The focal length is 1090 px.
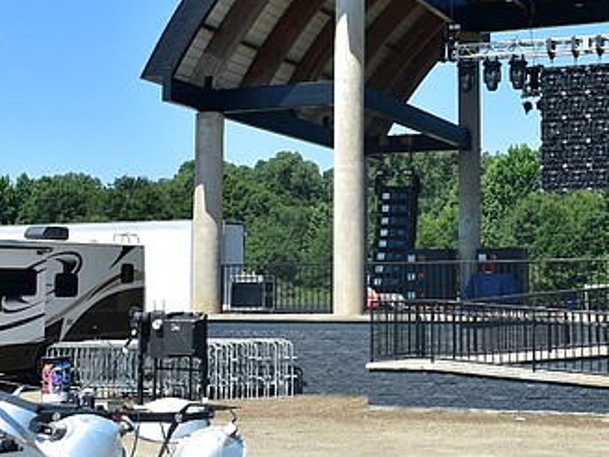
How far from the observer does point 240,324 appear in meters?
21.2

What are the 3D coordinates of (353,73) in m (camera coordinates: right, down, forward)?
(0.95, -3.00, 21.02)

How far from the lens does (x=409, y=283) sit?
84.1 feet

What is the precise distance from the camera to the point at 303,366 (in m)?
20.3

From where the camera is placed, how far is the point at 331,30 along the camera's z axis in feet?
84.3

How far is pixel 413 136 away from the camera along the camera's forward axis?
28.1m

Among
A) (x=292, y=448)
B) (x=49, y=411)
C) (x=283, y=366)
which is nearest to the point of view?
(x=49, y=411)

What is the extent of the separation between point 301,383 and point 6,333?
6161mm

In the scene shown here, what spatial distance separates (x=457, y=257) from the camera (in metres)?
28.6

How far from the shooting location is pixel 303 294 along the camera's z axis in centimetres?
2464

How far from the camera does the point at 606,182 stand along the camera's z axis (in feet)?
79.2

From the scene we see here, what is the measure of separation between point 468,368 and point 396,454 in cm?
447

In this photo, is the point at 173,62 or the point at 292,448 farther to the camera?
the point at 173,62

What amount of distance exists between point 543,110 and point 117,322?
35.4 feet

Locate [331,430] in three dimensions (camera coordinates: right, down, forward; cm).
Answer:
(40, 281, 1551)

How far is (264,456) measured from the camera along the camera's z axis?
13198 millimetres

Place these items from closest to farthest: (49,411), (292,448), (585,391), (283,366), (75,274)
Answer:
(49,411)
(292,448)
(585,391)
(283,366)
(75,274)

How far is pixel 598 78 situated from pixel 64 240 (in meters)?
12.3

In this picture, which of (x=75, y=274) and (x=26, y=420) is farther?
(x=75, y=274)

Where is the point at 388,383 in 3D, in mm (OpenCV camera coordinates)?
(1377, 2496, 17733)

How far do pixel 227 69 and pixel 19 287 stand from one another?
616cm

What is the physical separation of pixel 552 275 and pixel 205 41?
124ft
